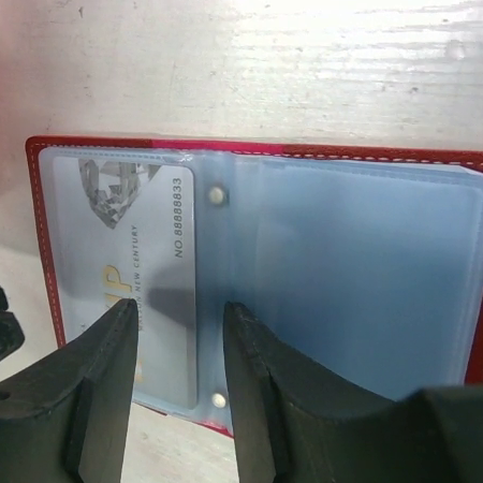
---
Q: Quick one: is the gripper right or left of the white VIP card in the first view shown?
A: right
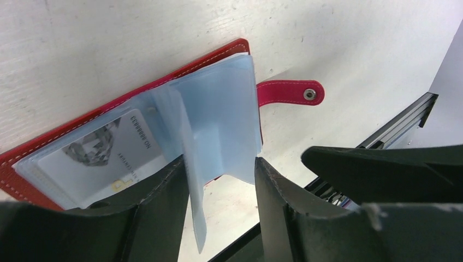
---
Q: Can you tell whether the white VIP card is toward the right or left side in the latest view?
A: left
